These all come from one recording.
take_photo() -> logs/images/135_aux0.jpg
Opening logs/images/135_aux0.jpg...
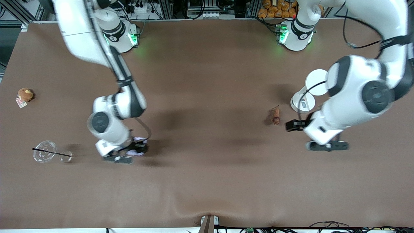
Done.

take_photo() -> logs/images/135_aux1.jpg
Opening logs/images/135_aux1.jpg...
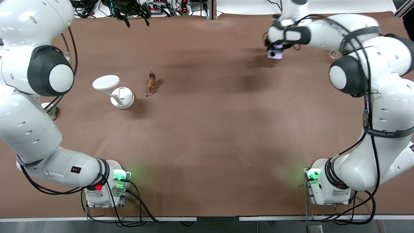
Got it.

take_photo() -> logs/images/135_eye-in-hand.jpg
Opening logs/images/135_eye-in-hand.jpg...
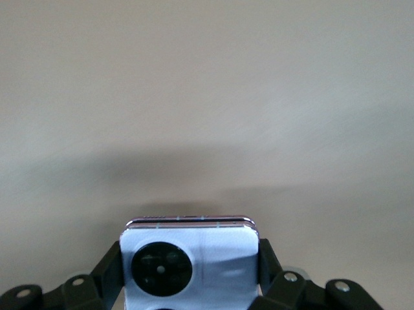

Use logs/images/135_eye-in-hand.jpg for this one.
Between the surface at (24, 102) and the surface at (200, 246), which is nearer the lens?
The surface at (200, 246).

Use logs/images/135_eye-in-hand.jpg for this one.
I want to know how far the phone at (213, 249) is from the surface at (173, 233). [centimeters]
Approx. 2.3 cm.

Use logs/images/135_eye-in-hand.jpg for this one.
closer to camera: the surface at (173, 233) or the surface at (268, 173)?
The surface at (173, 233).

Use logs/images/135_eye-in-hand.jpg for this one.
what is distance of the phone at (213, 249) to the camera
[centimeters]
Approx. 13.5 cm.

